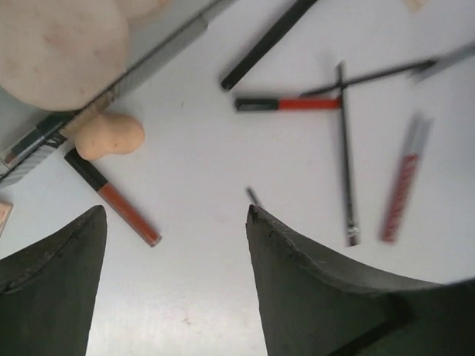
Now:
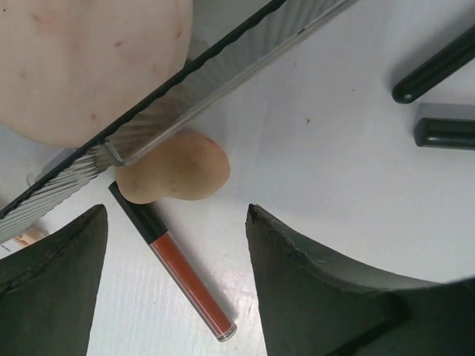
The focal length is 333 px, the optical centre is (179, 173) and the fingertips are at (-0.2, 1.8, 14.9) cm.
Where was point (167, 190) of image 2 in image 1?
[111, 146]
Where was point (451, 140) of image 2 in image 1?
[249, 107]
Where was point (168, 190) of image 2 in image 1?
[112, 146]
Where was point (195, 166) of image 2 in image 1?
[128, 130]
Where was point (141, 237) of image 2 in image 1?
[90, 186]
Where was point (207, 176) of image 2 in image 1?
[134, 137]
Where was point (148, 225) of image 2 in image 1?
[95, 177]
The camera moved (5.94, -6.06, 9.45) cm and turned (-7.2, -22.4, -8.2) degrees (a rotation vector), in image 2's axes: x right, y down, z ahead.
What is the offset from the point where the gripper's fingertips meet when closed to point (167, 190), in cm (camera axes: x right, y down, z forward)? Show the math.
Match in image 1: (111, 146)
Lens distortion: small
With the camera's turn undone = (111, 146) rotated by (7.2, 22.4, 8.2) degrees = (250, 103)
Parallax in y = 103 - 190 = -87 px
Pixels from centre = 103 - 173 = -70 px
Depth = (focal length · move down - pixels from centre · move ahead) / parallax = (333 · (-6.06) - (-70) · 9.45) / (-87) = (-2017.98 - (-661.5)) / (-87) = -1356.48 / (-87) = 15.6 cm
Right of the camera = (x - centre x) · depth / focal length = (167 - 179) · 15.6 / 333 = -0.6 cm
Down from the camera = (y - centre y) · depth / focal length = (190 - 173) · 15.6 / 333 = 0.8 cm
Offset = (right, down, depth) - fingertips = (-0.6, 0.8, 15.6) - (-0.2, 1.8, 14.9) = (-0.4, -1.0, 0.7) cm
If I closed now, would that point be between the fingertips? maybe
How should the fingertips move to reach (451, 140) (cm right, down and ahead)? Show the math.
Match in image 1: (249, 107)
Lens distortion: small
With the camera's turn undone = (249, 107) rotated by (7.2, 22.4, 8.2) degrees = (427, 68)
Parallax in y = 68 - 140 = -72 px
Pixels from centre = 68 - 173 = -105 px
Depth = (focal length · move down - pixels from centre · move ahead) / parallax = (333 · (-6.06) - (-105) · 9.45) / (-72) = (-2017.98 - (-992.25)) / (-72) = -1025.73 / (-72) = 14.2 cm
Right of the camera = (x - centre x) · depth / focal length = (451 - 179) · 14.2 / 333 = 11.6 cm
Down from the camera = (y - centre y) · depth / focal length = (140 - 173) · 14.2 / 333 = -1.4 cm
Offset = (right, down, depth) - fingertips = (11.6, -1.4, 14.2) - (-0.2, 1.8, 14.9) = (11.8, -3.2, -0.7) cm
If I closed now, would that point be between the fingertips? no
